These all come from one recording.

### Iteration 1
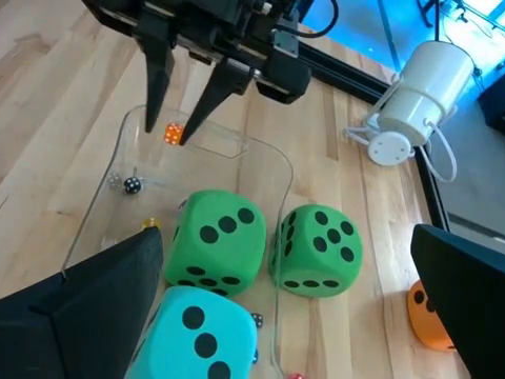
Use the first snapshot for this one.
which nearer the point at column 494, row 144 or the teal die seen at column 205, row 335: the teal die seen at column 205, row 335

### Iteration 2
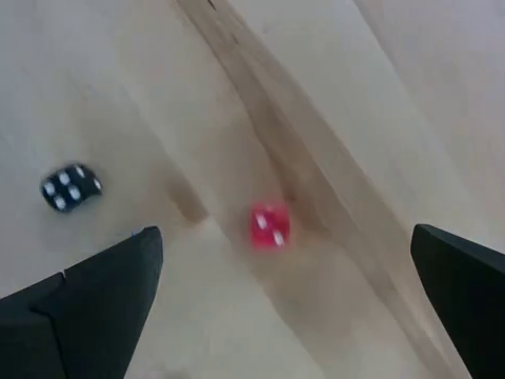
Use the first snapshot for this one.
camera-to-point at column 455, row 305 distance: 87mm

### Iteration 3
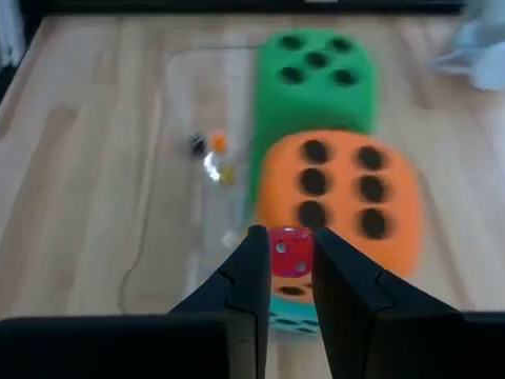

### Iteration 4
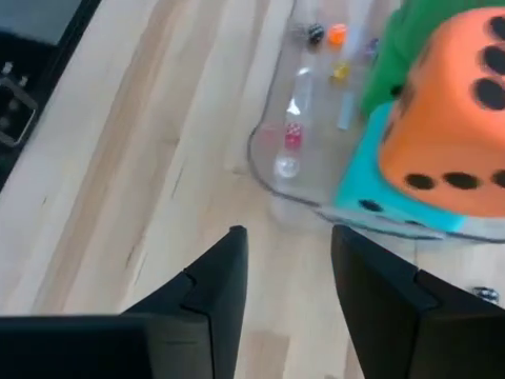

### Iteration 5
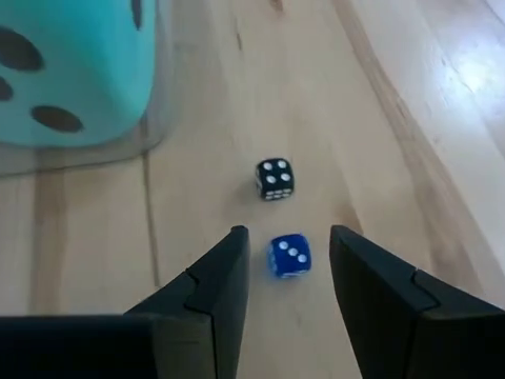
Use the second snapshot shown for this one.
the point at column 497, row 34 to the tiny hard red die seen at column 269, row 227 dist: 115mm

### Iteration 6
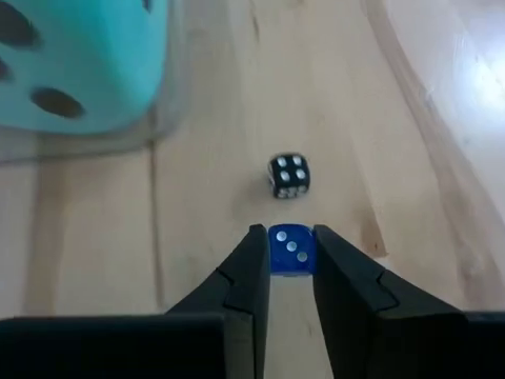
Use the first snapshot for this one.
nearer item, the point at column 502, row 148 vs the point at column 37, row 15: the point at column 37, row 15
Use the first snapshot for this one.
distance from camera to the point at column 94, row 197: 362mm
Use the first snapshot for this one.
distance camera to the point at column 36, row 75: 420mm
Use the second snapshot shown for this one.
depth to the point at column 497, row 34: 128mm
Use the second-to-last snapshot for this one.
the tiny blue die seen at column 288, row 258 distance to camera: 126mm
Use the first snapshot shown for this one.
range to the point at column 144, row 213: 378mm
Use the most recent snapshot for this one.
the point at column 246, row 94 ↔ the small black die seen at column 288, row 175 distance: 52mm
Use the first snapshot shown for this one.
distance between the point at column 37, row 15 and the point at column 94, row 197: 302mm
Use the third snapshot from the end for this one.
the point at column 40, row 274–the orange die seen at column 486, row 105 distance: 324mm
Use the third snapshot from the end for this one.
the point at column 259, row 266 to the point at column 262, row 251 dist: 11mm
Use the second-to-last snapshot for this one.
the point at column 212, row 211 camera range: 145mm
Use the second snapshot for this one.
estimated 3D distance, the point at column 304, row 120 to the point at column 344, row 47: 31mm
